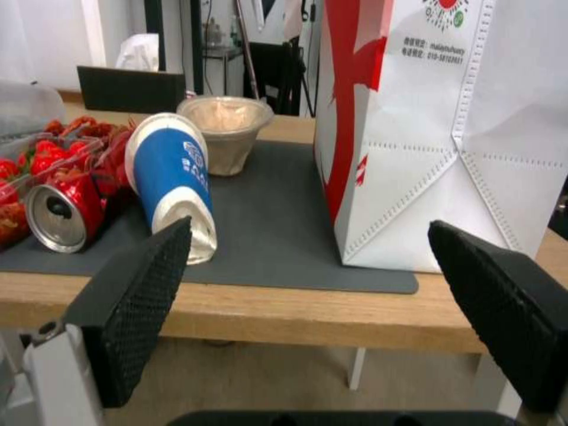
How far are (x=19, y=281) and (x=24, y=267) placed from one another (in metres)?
0.016

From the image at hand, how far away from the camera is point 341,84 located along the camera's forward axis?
0.295 meters

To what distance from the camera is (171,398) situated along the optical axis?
3.433 feet

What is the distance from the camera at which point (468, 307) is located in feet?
0.323

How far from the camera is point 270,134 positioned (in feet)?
2.174

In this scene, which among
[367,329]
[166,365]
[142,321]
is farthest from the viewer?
[166,365]

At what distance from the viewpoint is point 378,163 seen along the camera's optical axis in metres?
0.255

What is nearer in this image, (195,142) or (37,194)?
(37,194)

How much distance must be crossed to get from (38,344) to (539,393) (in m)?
0.121

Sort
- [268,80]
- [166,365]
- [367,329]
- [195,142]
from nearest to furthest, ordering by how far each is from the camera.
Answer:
[367,329] < [195,142] < [166,365] < [268,80]

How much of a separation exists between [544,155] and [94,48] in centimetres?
95.4

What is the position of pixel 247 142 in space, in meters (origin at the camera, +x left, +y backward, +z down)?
(0.057, -0.422, -0.080)

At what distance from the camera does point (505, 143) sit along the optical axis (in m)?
0.250

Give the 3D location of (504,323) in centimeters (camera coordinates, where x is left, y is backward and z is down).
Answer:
(-6.2, -8.2, 2.3)

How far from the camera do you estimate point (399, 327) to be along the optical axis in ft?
0.762

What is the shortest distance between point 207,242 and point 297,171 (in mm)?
241

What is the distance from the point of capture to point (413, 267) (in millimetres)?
287

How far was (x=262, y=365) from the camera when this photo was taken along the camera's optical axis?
3.855ft

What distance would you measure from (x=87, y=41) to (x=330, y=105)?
0.754m

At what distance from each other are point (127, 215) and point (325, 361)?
1039mm

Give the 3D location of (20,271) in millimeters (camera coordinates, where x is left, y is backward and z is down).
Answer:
(241, -258, 38)

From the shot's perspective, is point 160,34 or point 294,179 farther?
point 160,34

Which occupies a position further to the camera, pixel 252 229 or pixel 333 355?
pixel 333 355
